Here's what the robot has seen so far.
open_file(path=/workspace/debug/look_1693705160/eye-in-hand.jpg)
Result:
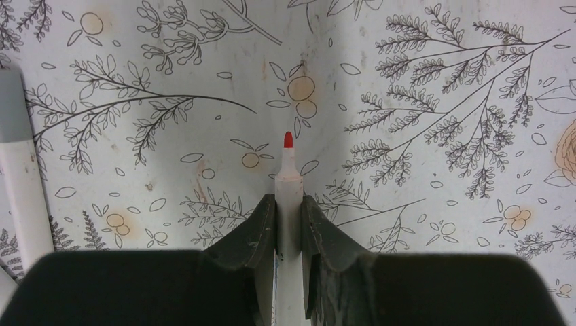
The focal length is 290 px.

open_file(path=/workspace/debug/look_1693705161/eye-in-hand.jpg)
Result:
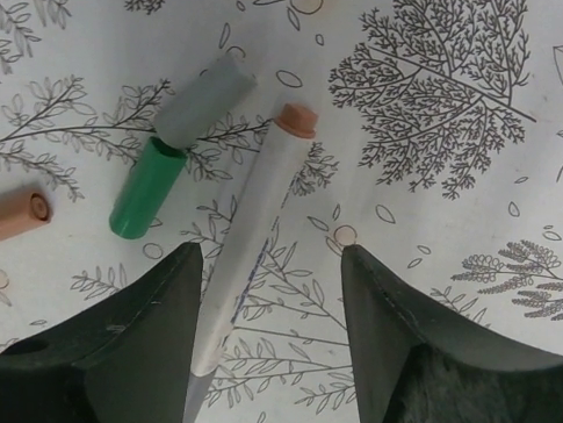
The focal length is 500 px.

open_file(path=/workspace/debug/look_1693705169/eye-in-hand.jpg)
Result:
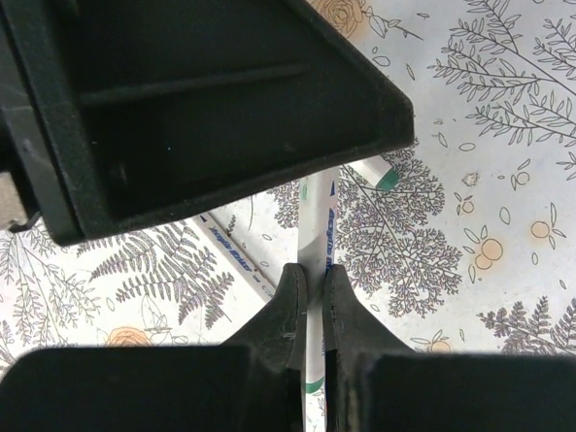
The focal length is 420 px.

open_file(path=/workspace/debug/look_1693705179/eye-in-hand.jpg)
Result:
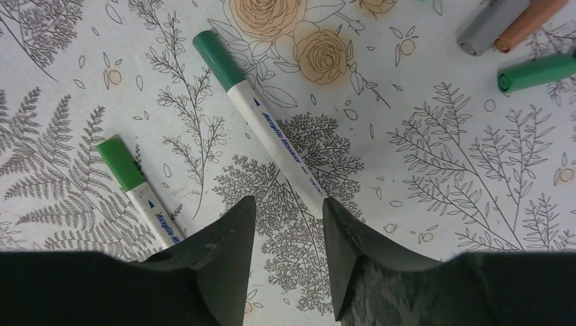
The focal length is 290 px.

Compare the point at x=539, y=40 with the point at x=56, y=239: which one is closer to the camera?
point at x=539, y=40
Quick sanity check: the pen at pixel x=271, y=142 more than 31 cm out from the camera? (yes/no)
No
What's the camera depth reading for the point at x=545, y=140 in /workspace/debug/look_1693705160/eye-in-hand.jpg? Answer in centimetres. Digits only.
15.2
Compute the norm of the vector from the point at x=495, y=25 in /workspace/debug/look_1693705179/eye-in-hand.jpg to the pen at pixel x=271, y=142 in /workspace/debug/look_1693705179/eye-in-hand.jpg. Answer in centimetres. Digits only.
12.2
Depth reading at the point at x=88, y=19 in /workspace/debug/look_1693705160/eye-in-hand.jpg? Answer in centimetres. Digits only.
12.4
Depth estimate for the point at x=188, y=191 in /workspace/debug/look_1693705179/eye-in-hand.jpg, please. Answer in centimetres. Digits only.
17.7
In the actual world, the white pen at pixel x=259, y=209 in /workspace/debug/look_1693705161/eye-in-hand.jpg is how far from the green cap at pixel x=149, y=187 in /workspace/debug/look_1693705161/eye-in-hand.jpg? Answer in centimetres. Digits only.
3.4
